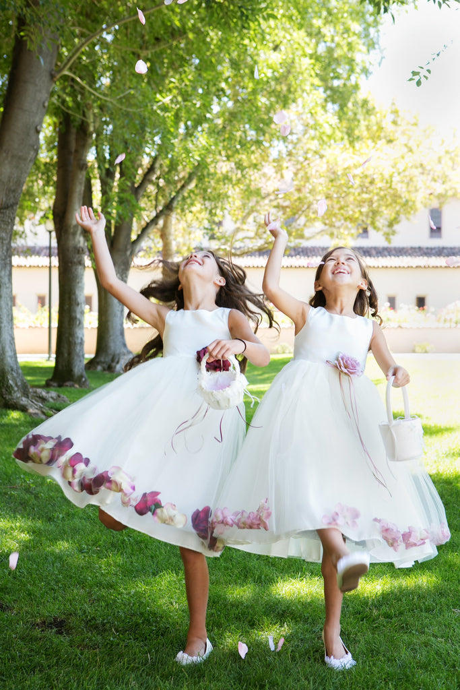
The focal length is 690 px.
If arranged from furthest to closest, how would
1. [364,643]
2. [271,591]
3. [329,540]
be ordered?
1. [271,591]
2. [364,643]
3. [329,540]

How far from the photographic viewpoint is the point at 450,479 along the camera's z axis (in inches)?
209

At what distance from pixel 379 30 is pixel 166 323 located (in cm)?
1334

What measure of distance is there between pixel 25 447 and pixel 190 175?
11394 millimetres

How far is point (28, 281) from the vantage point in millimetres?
27359

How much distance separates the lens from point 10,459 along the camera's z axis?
18.2 ft

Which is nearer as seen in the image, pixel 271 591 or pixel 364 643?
pixel 364 643

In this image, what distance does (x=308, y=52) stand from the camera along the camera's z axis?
41.4 feet

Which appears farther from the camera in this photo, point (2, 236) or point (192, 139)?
point (192, 139)

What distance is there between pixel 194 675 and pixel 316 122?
1220cm

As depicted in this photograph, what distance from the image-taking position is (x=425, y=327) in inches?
819

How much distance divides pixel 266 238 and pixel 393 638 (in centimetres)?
1710

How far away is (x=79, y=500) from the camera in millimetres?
2562

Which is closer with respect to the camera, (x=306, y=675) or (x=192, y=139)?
(x=306, y=675)

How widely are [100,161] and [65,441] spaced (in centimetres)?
867

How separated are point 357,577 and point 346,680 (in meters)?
0.57

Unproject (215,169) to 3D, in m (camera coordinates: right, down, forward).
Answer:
(-0.27, -3.38, 13.33)

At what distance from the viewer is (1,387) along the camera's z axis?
6934 mm

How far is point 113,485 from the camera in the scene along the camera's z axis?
2506 millimetres

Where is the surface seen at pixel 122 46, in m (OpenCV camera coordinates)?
(-1.26, -3.47, 8.06)

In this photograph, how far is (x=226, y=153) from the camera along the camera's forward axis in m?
12.8

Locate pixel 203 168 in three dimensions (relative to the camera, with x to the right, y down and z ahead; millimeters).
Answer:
(-462, -3029, 11859)

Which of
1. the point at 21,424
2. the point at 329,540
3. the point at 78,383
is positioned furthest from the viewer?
the point at 78,383
